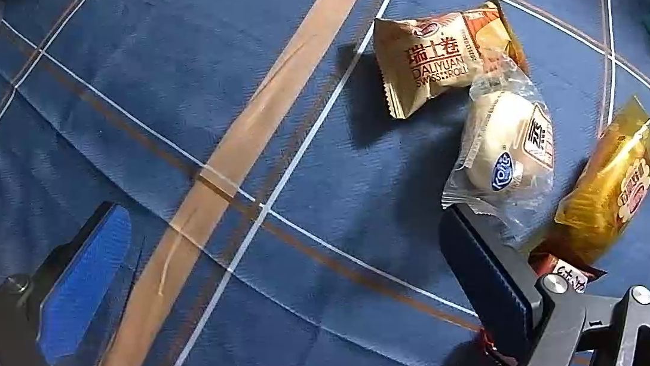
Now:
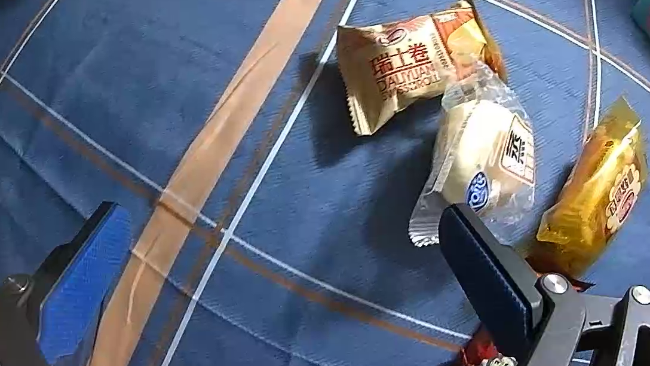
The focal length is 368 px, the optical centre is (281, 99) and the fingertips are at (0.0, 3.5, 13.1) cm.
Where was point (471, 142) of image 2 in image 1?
[497, 126]
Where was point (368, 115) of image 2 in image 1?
[402, 100]
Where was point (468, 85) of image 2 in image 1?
[494, 78]
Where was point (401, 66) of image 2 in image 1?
[434, 57]
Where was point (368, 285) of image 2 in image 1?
[398, 262]
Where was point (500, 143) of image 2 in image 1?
[523, 129]
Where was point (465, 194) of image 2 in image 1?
[492, 171]
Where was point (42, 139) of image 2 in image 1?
[81, 114]
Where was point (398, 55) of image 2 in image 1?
[431, 46]
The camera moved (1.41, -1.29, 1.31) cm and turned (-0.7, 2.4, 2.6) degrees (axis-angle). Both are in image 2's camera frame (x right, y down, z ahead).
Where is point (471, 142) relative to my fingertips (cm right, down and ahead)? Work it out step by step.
Same point in image 1: (497, 126)
Lens distortion: too large to triangulate
Depth ≈ 14.6 cm
Right of the camera ≈ 8.4 cm
Down from the camera ≈ 1.9 cm
Offset = (right, down, depth) - fingertips = (8.4, 1.9, 14.6) - (0.0, 3.5, 13.1) = (8.4, -1.6, 1.5) cm
Between the fingers? no
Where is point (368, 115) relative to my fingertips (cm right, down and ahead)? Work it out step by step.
Same point in image 1: (402, 100)
Lens distortion: small
With the camera's turn undone = (402, 100) rotated by (0.7, -2.4, -2.6) degrees = (385, 90)
Disparity in y = 90 - 115 = -25 px
Pixels from centre = 90 - 99 = -9 px
Depth = (focal length · move down - pixels from centre · move ahead) / disparity = (368 · (-1.29) - (-9) · 1.31) / (-25) = (-474.72 - (-11.79)) / (-25) = -462.93 / (-25) = 18.5 cm
Right of the camera = (x - centre x) · depth / focal length = (368 - 281) · 18.5 / 368 = 4.4 cm
Down from the camera = (y - centre y) · depth / focal length = (115 - 99) · 18.5 / 368 = 0.8 cm
Offset = (right, down, depth) - fingertips = (4.4, 0.8, 18.5) - (0.0, 3.5, 13.1) = (4.4, -2.7, 5.4) cm
Between the fingers? no
